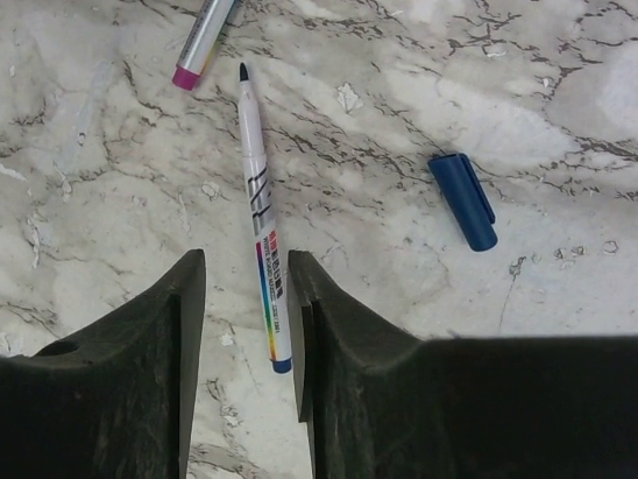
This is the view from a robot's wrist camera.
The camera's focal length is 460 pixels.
required lateral move for the purple cap seen at 184,79: left
remaining stroke from fingertips to the purple cap seen at 184,79 (centimetres): 7
Euclidean distance to the blue pen cap seen at 453,170 from fingertips (centimetres): 9
